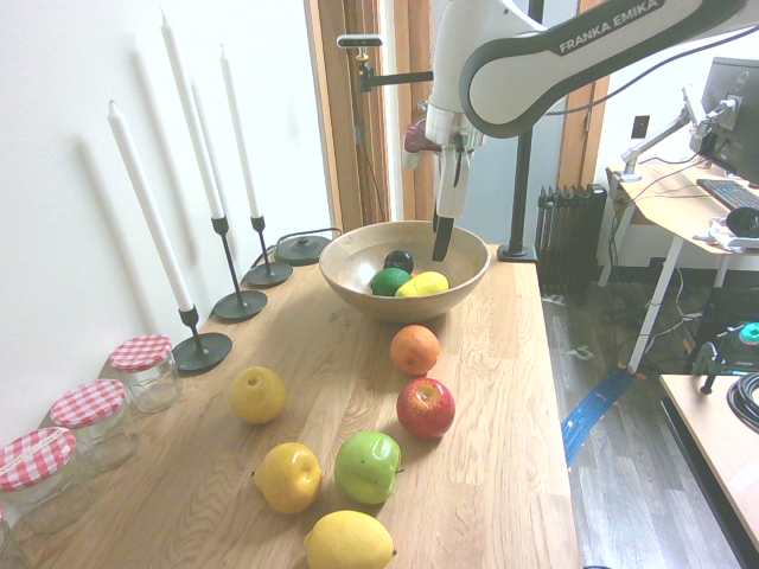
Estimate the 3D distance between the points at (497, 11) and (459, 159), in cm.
16.7
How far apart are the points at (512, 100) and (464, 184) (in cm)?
14.1
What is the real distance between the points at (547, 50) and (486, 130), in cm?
9.6
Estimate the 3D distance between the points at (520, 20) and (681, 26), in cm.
18.6
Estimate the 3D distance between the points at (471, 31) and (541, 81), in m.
0.139
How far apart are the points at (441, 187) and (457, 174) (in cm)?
2.8
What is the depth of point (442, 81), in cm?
58.7
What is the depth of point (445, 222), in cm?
66.9
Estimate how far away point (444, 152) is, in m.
0.615
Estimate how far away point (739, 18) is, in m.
0.397
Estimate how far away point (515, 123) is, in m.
0.485
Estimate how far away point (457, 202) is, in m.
0.606
